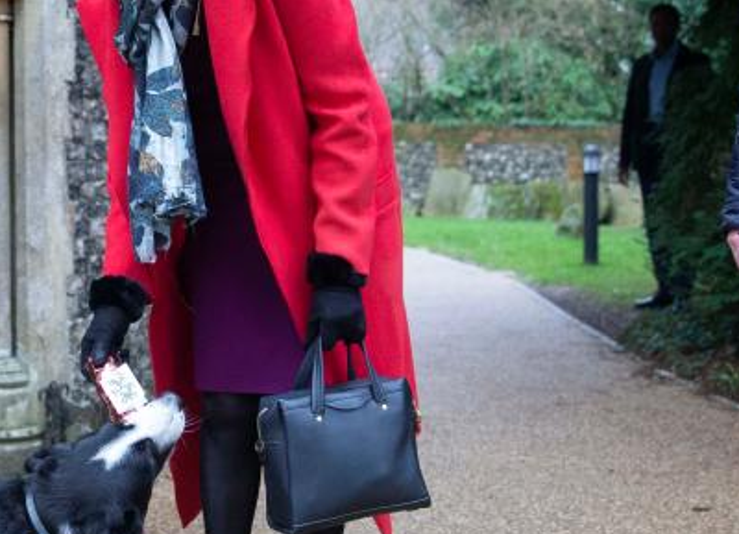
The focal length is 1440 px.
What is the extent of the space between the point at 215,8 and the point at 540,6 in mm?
26355

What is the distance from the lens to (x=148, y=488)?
260cm

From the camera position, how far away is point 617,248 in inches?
644

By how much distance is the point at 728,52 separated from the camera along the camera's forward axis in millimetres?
7948

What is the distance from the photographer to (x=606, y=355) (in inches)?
342

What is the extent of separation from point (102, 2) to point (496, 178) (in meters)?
23.3

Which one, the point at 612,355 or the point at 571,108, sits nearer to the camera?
the point at 612,355

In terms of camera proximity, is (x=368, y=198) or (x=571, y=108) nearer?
(x=368, y=198)

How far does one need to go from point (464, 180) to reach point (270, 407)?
21.7m

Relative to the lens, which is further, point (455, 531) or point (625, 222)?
point (625, 222)

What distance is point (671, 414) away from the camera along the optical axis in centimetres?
682

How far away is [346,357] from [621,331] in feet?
22.4

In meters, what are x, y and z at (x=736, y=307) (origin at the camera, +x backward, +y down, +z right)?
(-8.04, 0.22, 1.96)

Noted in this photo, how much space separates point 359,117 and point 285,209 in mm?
238

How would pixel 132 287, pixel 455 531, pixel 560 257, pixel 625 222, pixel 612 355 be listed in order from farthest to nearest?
pixel 625 222, pixel 560 257, pixel 612 355, pixel 455 531, pixel 132 287

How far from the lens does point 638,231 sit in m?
18.2

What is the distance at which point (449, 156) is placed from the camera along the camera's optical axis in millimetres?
26090

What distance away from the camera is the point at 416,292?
39.9ft

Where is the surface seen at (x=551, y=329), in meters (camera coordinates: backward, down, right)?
(-9.77, 0.42, 1.20)

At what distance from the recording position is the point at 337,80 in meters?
2.89

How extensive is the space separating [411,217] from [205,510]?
21408mm

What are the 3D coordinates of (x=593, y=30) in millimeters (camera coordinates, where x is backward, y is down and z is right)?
(-28200, -4517, 4242)

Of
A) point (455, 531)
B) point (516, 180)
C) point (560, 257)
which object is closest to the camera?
point (455, 531)
